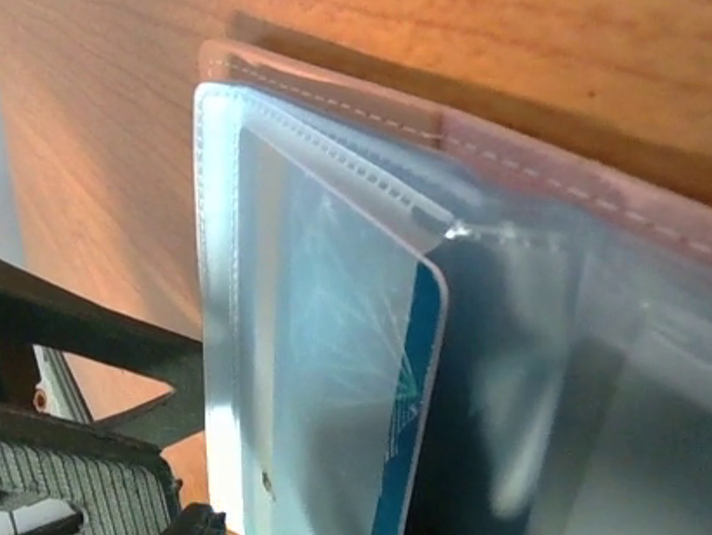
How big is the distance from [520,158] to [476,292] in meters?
0.014

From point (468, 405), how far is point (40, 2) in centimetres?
25.0

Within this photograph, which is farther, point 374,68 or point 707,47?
point 374,68

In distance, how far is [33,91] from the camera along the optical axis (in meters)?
0.307

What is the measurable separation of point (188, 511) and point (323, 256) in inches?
1.44

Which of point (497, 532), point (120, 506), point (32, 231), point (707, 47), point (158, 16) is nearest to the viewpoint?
point (707, 47)

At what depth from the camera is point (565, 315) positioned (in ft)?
0.213

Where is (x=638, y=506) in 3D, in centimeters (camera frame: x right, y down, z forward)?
(2.5, 2.1, 6.2)

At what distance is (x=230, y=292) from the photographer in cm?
11.9

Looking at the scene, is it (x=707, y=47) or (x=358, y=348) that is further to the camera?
(x=358, y=348)

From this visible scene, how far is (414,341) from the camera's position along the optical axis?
7.3 centimetres

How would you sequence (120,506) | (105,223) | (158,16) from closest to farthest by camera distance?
1. (120,506)
2. (158,16)
3. (105,223)

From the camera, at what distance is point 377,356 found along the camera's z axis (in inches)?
3.11

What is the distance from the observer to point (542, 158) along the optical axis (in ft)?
0.217

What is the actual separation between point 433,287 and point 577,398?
1.7cm

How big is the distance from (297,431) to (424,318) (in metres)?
0.040

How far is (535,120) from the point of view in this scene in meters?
0.067

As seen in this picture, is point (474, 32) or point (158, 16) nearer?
point (474, 32)

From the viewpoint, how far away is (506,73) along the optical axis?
6.9 cm

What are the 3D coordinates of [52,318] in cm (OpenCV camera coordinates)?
(-6.8, 1.2, 14.8)

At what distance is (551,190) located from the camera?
6.5 cm

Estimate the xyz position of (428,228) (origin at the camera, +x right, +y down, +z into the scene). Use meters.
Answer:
(0.007, -0.004, 0.072)

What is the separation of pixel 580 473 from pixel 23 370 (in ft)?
0.473
